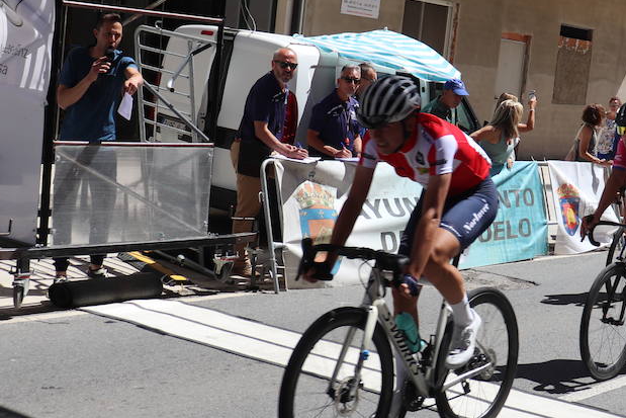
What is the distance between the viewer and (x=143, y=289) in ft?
30.4

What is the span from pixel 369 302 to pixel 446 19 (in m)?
15.9

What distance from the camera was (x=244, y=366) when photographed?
729 centimetres

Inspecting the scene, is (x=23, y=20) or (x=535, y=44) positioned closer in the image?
(x=23, y=20)

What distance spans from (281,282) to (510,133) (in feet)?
12.1

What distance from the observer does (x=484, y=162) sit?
6.13 m

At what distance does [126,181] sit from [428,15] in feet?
39.7

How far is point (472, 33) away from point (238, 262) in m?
11.9

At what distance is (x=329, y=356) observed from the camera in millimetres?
5274

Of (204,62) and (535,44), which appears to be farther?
(535,44)

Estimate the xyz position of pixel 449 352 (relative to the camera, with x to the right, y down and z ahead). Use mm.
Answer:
(707, 746, 5917)

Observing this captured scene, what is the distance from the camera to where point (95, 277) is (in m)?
9.30

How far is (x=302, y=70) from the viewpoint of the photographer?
11380 millimetres

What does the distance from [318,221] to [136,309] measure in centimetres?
240

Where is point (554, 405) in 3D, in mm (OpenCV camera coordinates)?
(1476, 1204, 6913)

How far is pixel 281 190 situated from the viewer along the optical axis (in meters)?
10.4

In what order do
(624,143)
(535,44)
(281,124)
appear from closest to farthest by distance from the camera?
(624,143) → (281,124) → (535,44)

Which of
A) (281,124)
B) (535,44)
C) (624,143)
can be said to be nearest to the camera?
(624,143)

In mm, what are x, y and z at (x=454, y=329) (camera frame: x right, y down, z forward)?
(734, 626, 5926)

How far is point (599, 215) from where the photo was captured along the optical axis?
25.9 feet

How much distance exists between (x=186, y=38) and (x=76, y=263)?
2.29 meters

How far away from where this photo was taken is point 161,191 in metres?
9.57
